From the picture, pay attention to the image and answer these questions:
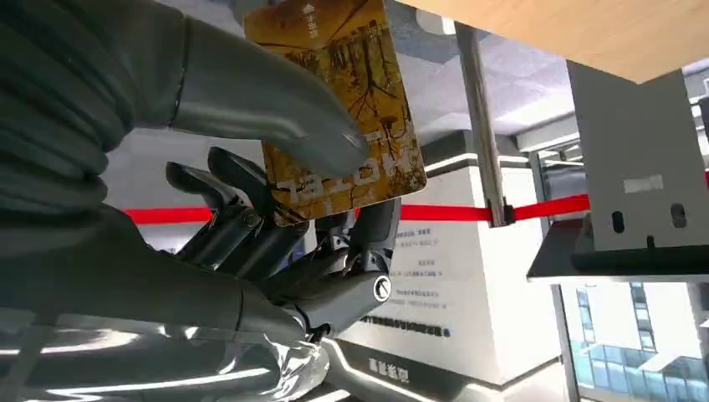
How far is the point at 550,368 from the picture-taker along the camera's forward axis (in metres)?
3.23

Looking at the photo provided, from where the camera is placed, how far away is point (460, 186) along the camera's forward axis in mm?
3082

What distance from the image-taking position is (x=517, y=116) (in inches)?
116.41

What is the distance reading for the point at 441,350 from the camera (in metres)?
3.31

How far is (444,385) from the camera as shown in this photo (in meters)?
3.28

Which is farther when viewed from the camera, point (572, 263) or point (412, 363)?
point (412, 363)

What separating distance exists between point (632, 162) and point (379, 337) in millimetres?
3689

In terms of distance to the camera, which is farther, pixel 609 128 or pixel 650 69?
pixel 609 128

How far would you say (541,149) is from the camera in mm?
3670

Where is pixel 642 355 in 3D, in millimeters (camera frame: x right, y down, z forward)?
(2536, 1338, 3160)

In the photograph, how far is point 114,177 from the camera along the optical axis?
2.49 meters

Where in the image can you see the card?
(373, 90)

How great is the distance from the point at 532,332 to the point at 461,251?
97.0 centimetres

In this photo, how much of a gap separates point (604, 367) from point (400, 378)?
6.362 feet

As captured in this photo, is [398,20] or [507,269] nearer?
[398,20]

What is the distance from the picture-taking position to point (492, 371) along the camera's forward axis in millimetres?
2873

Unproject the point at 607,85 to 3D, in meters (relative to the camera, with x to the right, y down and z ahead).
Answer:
(0.586, -0.274, 0.832)

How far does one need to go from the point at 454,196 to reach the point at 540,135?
3.565 ft
